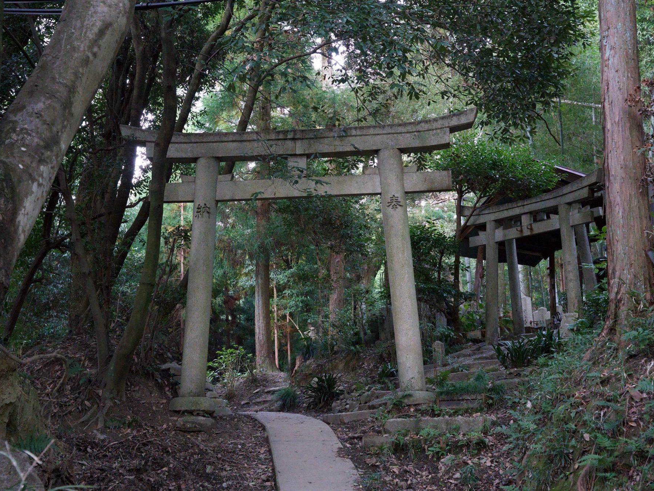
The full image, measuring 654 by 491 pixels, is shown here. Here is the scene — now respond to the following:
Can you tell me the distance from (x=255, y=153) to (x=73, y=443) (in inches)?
185

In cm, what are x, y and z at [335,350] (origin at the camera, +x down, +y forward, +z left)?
(270, 1411, -21)

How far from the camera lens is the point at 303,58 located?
8.91 m

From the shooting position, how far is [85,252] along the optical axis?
7.08 m

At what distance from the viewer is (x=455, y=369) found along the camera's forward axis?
29.8 ft

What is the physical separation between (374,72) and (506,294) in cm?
2743

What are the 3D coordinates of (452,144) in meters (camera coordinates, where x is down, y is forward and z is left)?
(-2.23, 12.22, -2.78)

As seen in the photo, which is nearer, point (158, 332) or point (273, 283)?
point (158, 332)

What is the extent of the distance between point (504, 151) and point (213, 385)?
930 cm

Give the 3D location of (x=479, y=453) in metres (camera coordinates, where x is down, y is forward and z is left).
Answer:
(1.99, 5.31, -1.46)

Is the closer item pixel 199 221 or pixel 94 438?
pixel 94 438

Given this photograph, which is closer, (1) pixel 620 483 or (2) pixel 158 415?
(1) pixel 620 483

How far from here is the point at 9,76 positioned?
24.3 ft

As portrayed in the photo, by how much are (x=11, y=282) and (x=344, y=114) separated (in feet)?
32.3

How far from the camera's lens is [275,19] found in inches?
249

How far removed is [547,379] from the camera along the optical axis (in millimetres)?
5070

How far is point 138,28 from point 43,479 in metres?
6.80

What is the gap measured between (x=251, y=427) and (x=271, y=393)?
19.4ft

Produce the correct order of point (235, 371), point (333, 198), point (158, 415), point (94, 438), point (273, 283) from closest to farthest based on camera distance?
point (94, 438) < point (158, 415) < point (333, 198) < point (235, 371) < point (273, 283)

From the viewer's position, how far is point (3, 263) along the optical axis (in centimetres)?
238

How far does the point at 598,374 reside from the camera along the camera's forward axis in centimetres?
444

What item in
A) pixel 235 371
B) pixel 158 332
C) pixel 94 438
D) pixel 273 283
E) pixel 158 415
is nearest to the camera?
pixel 94 438

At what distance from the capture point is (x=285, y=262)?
1924 centimetres
